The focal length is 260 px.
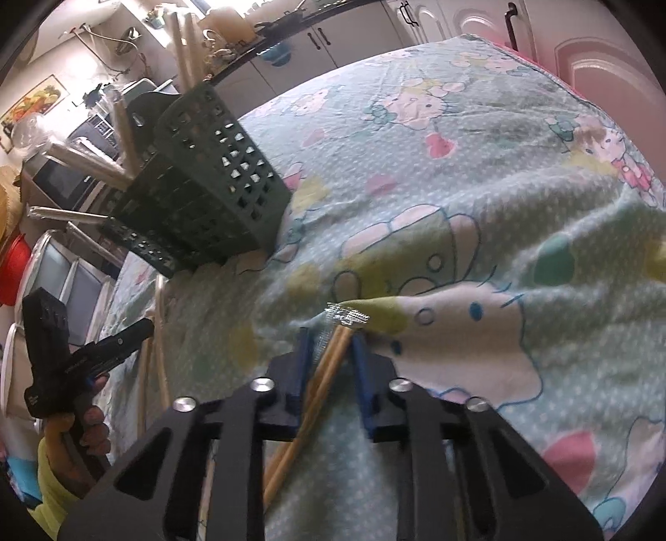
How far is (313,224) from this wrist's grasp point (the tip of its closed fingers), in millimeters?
82

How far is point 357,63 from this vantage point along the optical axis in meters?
0.357

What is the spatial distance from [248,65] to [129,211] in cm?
152.7

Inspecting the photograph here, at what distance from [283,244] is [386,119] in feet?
0.499

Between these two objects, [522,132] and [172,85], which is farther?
[172,85]

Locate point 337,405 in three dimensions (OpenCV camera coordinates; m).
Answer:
(0.003, 0.060, 0.106)

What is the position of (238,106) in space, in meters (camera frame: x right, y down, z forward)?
(-0.595, -1.078, 1.314)

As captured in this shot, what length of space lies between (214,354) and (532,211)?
0.207 m

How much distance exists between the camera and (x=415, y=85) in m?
0.220

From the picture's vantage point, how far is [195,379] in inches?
6.08

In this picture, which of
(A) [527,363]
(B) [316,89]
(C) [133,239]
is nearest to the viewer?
(A) [527,363]

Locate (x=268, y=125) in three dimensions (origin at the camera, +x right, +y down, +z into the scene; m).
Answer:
(-0.100, -0.237, 0.349)

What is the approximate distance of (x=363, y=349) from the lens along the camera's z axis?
101 mm

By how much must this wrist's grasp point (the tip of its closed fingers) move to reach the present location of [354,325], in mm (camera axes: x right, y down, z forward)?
(10, -13, -14)

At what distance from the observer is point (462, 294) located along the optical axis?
0.327 feet

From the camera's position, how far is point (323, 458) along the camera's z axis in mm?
94

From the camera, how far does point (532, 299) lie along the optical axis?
8.0 centimetres

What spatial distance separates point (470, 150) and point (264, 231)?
0.511 feet

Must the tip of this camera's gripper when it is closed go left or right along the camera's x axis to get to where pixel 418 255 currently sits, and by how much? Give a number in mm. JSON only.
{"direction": "right", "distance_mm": 40}

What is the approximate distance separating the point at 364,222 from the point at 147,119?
0.208 meters

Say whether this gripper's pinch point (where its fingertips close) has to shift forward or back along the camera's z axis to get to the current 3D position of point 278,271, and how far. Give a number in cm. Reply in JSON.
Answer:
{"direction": "forward", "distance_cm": 3.5}

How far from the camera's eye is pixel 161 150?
0.102 metres

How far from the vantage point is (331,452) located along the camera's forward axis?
0.094 meters

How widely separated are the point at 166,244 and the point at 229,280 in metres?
0.080

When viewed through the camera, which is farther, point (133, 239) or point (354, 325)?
point (133, 239)

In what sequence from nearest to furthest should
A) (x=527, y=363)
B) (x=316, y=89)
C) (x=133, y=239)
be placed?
(x=527, y=363) < (x=133, y=239) < (x=316, y=89)

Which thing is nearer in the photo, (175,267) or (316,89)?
(175,267)
